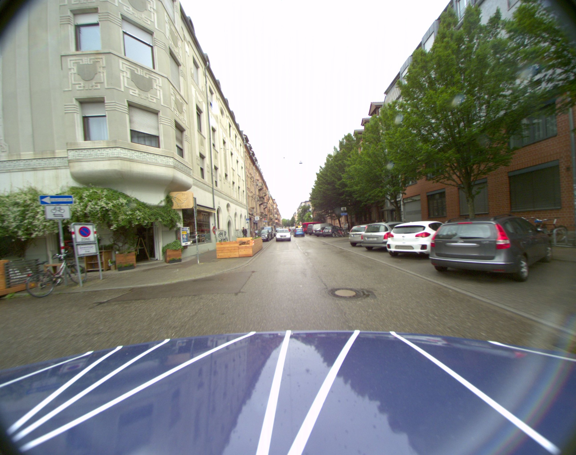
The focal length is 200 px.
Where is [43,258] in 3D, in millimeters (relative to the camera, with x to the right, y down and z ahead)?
(-10966, 1257, 9013)

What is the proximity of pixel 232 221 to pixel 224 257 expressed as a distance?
40.0 feet

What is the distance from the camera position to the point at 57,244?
9448mm

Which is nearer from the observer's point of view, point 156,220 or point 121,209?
point 121,209

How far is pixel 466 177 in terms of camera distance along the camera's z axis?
11050 mm

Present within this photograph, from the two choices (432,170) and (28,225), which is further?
(432,170)

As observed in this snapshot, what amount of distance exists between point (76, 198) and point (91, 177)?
3.35 feet

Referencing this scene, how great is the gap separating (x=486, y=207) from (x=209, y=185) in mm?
20373

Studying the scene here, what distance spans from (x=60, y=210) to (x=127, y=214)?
198 centimetres

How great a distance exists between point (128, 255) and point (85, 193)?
2.98 metres

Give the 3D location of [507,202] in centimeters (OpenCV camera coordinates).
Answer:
(1371, -169, 1270)

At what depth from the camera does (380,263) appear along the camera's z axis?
28.2 feet

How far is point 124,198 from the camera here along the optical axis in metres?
8.89

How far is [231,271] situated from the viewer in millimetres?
8079

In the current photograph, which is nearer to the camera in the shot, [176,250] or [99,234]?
[99,234]

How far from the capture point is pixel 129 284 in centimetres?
713

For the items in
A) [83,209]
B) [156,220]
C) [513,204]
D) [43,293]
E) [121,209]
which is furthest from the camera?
[513,204]

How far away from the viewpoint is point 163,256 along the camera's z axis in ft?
33.5

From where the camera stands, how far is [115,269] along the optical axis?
8485 mm

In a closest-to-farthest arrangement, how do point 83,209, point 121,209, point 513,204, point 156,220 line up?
1. point 83,209
2. point 121,209
3. point 156,220
4. point 513,204

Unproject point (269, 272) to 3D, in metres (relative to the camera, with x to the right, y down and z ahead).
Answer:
(-0.72, 1.60, 7.53)

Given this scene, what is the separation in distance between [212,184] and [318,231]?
17370mm

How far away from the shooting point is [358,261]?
368 inches
